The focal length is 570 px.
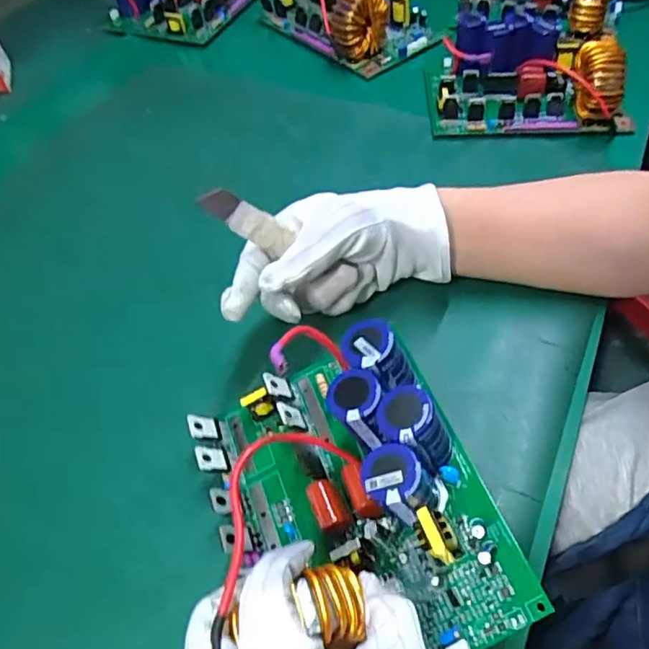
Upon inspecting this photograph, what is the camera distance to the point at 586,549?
41.3cm

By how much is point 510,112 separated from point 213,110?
28.9 centimetres

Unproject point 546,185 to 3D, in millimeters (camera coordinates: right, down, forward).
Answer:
(166, -102, 418)

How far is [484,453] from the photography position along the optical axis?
34.2 cm

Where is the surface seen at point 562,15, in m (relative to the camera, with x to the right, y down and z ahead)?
(0.280, -0.356, 0.681)

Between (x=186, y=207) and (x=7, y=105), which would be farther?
(x=7, y=105)

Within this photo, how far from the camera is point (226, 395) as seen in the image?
39.6 centimetres

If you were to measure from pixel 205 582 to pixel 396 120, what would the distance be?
18.46 inches

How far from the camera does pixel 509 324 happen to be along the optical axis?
1.347 feet

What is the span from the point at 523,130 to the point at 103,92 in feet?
1.434

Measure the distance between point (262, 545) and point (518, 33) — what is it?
536 millimetres

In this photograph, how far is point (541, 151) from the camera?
1.817ft

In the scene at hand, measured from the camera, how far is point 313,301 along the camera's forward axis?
0.392 metres

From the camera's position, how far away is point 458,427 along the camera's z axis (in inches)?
13.98

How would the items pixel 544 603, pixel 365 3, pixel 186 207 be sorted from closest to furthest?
pixel 544 603, pixel 186 207, pixel 365 3

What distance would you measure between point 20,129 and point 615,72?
569mm

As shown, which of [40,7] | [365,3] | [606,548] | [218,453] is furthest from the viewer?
[40,7]

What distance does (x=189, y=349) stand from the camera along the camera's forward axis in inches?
16.82

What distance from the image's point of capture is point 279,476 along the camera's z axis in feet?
1.117

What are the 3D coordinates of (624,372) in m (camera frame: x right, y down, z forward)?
(0.649, 0.102, 1.148)

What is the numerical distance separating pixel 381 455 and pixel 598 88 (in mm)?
435

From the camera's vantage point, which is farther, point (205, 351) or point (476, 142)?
point (476, 142)

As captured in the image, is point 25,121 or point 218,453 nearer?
point 218,453
